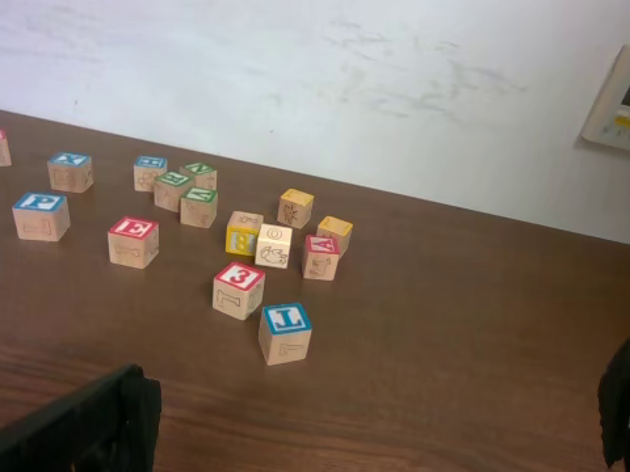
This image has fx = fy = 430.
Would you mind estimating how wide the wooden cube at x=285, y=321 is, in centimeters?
Approximately 4.1 cm.
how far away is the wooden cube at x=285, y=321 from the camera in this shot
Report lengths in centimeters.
Approximately 30.7 cm.
